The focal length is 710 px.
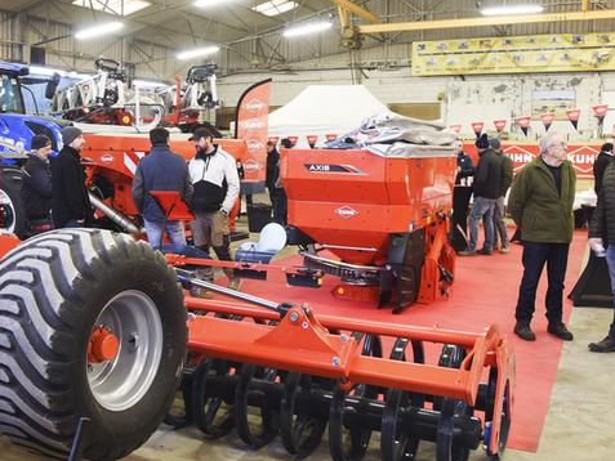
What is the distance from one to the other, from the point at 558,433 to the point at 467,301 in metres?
3.58

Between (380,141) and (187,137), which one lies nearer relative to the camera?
(380,141)

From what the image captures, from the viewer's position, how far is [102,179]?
29.3ft

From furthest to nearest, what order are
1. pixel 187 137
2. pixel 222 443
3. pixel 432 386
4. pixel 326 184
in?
pixel 187 137 → pixel 326 184 → pixel 222 443 → pixel 432 386

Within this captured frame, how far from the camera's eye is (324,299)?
7599 mm

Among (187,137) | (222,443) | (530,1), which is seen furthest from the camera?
(530,1)

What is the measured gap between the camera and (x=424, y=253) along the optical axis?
7.32 m

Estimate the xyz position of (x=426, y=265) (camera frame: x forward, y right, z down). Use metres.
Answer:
(7.37, 1.20, 0.36)

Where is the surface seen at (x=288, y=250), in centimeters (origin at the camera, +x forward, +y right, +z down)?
(1067, -29, 30)

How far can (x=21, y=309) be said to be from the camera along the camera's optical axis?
2.34m

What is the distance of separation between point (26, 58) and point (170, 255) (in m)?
18.2

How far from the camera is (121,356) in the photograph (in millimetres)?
2896

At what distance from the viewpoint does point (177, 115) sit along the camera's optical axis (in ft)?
38.1

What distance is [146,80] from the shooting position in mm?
26216

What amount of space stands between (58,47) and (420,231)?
61.6ft

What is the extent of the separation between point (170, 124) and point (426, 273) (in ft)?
17.6

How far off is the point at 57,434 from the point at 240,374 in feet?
4.55

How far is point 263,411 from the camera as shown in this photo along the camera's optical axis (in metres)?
3.73

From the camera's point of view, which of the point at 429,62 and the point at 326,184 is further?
the point at 429,62

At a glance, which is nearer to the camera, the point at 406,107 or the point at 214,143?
the point at 214,143

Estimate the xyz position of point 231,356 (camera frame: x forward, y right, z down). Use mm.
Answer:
(3419, -366, 601)

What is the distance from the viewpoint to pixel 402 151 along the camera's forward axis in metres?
6.38

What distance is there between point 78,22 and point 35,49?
1.80 meters
